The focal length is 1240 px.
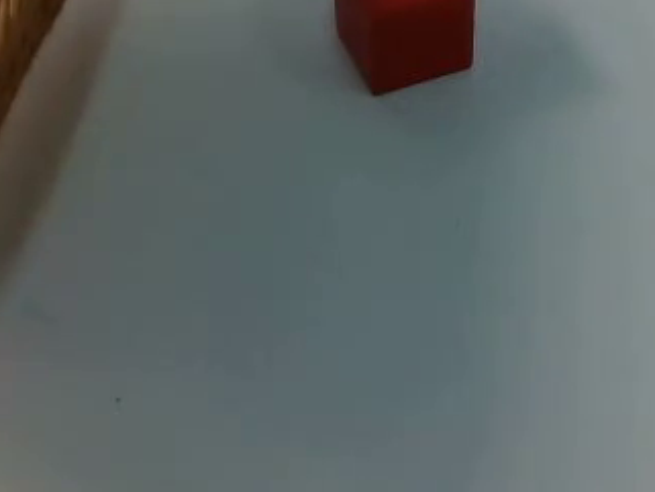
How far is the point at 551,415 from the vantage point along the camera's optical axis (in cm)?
44.7

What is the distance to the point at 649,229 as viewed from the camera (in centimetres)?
49.7

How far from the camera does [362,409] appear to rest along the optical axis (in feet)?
1.49

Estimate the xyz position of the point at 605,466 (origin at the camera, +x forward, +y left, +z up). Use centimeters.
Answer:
(43.3, -9.5, -7.6)

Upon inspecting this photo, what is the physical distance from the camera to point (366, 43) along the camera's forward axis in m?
0.54

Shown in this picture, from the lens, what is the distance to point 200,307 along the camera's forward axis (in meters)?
0.49

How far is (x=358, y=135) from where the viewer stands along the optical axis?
1.776ft

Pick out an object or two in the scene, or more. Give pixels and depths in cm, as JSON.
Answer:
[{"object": "cube", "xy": [400, 3], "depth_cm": 52.0}]

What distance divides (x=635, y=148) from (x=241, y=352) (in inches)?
7.46

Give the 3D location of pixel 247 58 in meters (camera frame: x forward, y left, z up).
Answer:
(0.578, 0.037, 0.088)

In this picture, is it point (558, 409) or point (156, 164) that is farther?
point (156, 164)

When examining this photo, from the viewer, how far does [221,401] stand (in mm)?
460

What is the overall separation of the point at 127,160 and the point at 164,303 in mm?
82

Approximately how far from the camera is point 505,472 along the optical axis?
434 millimetres

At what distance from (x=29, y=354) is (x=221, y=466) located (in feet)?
0.30

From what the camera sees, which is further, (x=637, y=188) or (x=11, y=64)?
(x=637, y=188)

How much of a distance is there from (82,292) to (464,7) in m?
0.20

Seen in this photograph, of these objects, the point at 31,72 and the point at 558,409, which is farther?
the point at 31,72
